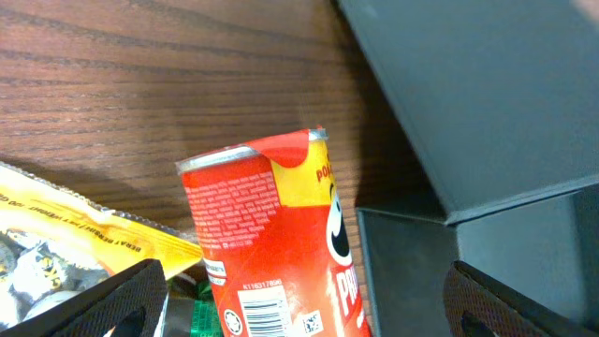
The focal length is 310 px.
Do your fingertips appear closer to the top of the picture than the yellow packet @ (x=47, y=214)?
No.
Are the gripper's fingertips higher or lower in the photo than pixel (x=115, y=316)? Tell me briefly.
In the photo, the gripper's fingertips appear higher than pixel (x=115, y=316).
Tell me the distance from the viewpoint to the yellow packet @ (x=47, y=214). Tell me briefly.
Close to 12.8 centimetres.
